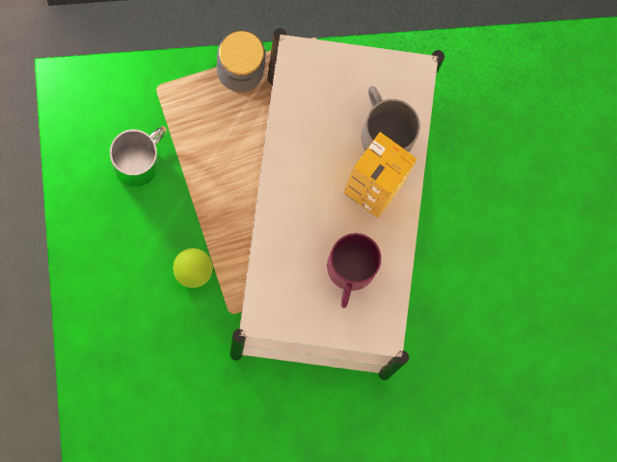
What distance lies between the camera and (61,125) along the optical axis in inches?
135.22

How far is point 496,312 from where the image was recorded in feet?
11.228

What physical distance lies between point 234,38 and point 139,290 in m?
0.481

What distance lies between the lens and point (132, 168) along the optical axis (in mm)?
3425

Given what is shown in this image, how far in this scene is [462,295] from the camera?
342.4 centimetres

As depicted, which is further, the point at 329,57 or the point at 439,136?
the point at 439,136

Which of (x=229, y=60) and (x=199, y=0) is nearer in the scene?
(x=229, y=60)

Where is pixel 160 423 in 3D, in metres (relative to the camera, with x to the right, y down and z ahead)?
(-0.262, 0.342, 3.356)

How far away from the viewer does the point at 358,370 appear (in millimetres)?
3381

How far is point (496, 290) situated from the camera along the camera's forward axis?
135.01 inches

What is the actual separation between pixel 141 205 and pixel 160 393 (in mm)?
341

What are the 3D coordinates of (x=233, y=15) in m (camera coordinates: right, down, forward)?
(-0.167, -0.481, 4.225)

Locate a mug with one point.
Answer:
[136,156]

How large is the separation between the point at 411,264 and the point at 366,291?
0.086 m

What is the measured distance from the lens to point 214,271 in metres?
3.406

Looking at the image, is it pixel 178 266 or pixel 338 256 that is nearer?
pixel 338 256

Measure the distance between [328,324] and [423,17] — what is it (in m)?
1.337

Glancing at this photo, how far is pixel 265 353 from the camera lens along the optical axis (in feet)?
11.061

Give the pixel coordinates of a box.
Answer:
[379,174]
